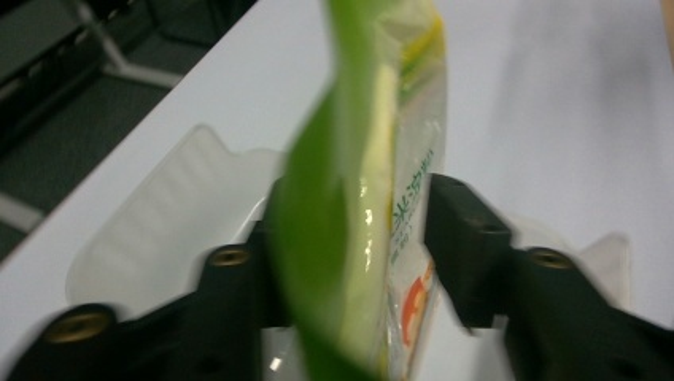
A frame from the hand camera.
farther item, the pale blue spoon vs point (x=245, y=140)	Not in view
range to the pouch	7.1 centimetres
d(point (x=539, y=45), point (x=318, y=16))	27.7 centimetres
